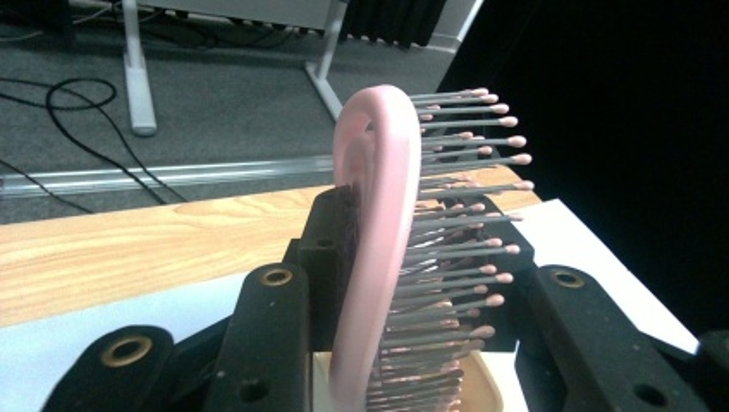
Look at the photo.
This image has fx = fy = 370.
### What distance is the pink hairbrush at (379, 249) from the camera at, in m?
0.060 m.

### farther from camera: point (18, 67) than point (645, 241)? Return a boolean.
True

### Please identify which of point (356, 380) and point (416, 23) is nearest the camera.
Point (356, 380).

